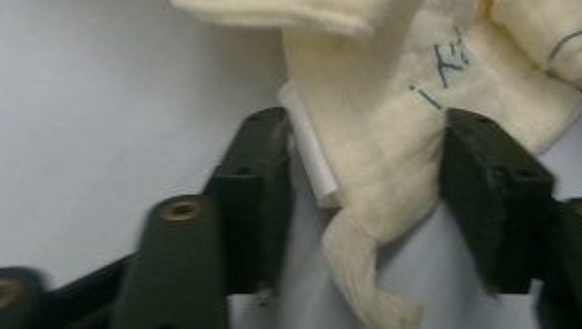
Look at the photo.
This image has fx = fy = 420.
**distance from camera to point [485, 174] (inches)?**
around 2.8 in

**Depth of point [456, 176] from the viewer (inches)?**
around 3.4 in

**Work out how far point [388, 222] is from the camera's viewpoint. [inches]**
around 3.5 in

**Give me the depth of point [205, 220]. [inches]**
around 2.7 in

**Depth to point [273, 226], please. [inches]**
around 3.2 in

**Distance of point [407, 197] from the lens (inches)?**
around 3.5 in

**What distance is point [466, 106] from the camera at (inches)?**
around 3.8 in

